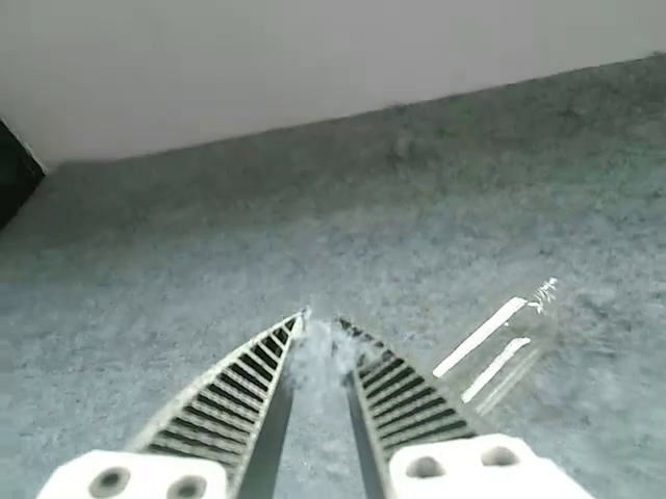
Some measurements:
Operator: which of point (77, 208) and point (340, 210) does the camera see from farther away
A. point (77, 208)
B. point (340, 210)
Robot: A. point (77, 208)
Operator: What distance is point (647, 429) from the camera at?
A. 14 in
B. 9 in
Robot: B. 9 in
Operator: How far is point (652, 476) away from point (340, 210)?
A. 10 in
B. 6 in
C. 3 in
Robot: A. 10 in
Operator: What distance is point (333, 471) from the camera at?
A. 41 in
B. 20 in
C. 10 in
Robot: C. 10 in
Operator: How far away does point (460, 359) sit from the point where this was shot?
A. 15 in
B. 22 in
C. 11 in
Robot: C. 11 in
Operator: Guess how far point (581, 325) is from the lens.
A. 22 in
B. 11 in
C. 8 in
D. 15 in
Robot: B. 11 in
